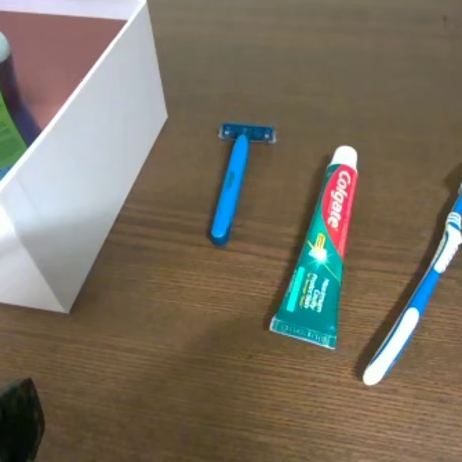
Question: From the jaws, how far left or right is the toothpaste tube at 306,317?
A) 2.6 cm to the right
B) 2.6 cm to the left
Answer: A

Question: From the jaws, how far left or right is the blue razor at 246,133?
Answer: 0.9 cm to the left

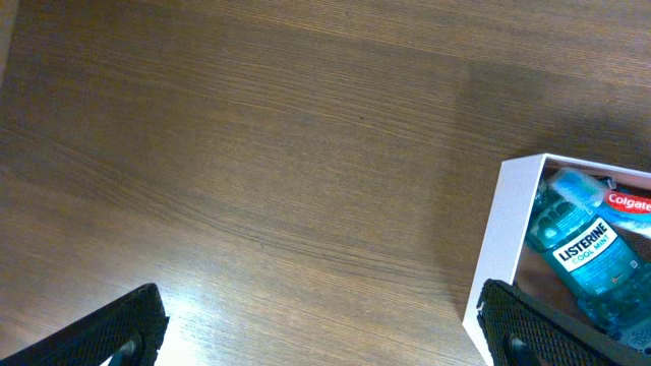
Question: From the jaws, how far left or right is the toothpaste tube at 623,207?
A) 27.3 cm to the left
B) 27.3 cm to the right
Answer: B

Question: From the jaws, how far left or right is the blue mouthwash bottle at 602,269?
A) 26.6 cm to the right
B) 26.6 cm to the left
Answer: A

